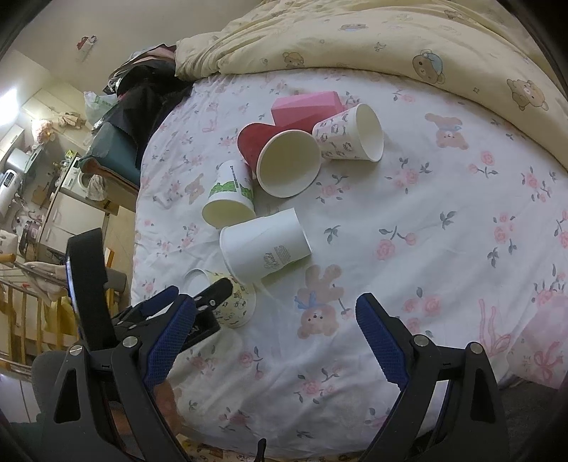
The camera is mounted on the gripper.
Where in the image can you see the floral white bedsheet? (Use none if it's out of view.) x=426, y=220
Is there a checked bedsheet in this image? No.
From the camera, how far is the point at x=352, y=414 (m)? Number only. 0.141
